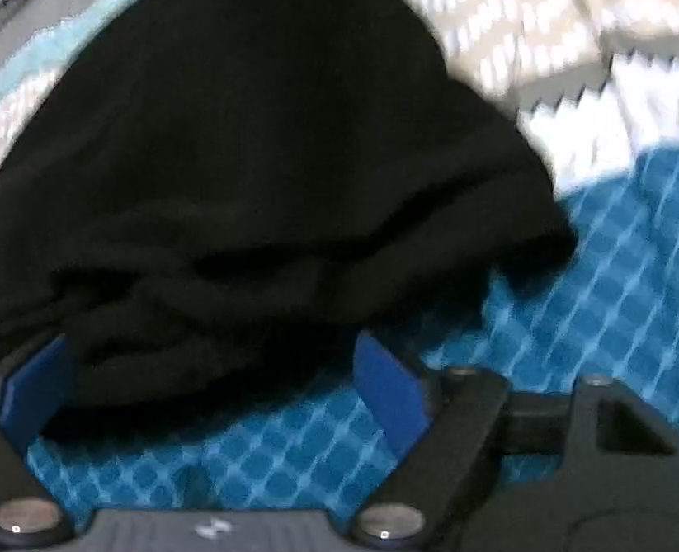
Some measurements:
Find the depth of the spot at pixel [268, 160]. Give it in cm. Leave out the unit.
Answer: 19.2
So how far away from us is the spot at pixel [292, 412] in this picture (cm)? Leave out the unit.
Answer: 20.5
Could you check if the spot at pixel [461, 277] is closer to the camera than 30 centimeters? (yes/no)
Answer: yes
How far is the spot at pixel [125, 341] from where the picture was taken (cm)? Leave out the unit.
Answer: 19.6
Compute the depth of the spot at pixel [40, 215] in camera coordinates. Give it in cm. Leave out the unit.
Answer: 23.0
Is the camera more than 33 centimeters away from the spot at pixel [30, 314]? (yes/no)
Answer: no
Estimate depth: the spot at pixel [473, 211]. Give it in cm. Leave out the unit.
Answer: 18.5
